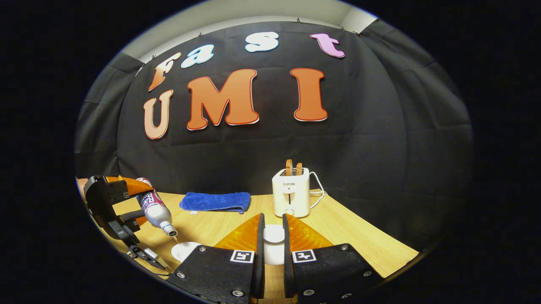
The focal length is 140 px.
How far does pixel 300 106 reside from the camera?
1.792ft

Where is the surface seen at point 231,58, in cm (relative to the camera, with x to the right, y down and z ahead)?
(-20.5, -57.5, 50.4)

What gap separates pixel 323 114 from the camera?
548 mm

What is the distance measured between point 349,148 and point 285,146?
12.27 inches

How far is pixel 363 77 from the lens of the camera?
0.429 meters

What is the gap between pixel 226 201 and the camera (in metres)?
0.531

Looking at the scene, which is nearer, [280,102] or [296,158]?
[280,102]

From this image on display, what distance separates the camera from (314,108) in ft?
1.785

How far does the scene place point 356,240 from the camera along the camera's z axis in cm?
21.8

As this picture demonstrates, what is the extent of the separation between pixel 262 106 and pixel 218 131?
23.7 cm

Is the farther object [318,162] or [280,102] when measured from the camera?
[318,162]

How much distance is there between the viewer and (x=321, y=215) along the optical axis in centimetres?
39.4

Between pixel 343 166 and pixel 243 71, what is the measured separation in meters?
0.711

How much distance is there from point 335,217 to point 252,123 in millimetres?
525

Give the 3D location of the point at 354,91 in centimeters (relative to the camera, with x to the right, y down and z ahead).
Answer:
(40.7, -35.5, 49.6)

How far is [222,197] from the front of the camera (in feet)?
1.871
